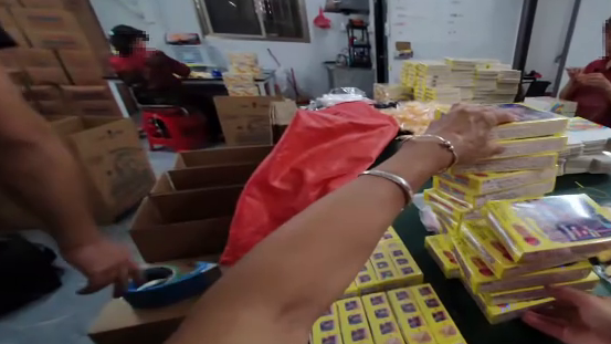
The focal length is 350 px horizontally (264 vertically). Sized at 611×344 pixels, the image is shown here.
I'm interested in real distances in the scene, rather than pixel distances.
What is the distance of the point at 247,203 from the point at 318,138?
279 mm

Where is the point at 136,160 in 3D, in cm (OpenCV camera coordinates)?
(-95.0, -8.9, 267.6)

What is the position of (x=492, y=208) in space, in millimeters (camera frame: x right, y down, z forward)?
(212, 58, 363)

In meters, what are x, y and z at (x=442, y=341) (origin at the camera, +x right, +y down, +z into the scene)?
(0.132, 0.231, 0.324)

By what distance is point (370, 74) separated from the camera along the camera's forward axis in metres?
3.87

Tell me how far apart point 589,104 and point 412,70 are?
0.91 metres

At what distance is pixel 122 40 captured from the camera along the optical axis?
3.13 m

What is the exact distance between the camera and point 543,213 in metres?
0.33

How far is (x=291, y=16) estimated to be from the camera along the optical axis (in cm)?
490.9

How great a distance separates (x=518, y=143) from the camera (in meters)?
0.36

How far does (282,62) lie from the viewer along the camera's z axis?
17.424 feet

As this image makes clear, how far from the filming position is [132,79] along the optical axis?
3.36 meters

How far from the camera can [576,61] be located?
2265mm

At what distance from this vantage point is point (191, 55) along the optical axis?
485.0 cm
